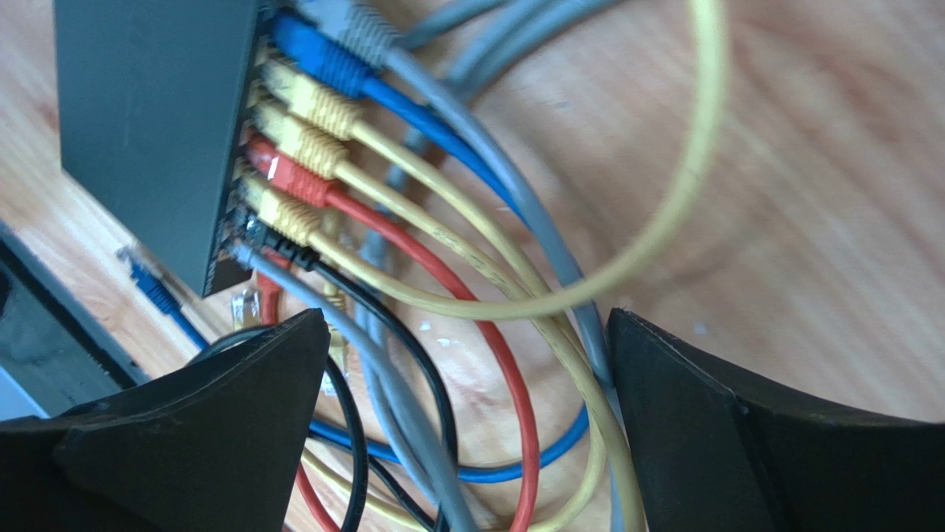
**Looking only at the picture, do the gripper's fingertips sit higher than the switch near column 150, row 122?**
no

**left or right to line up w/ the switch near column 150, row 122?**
left

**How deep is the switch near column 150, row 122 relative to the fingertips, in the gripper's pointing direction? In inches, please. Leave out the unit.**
2.9

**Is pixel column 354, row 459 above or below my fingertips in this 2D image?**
below

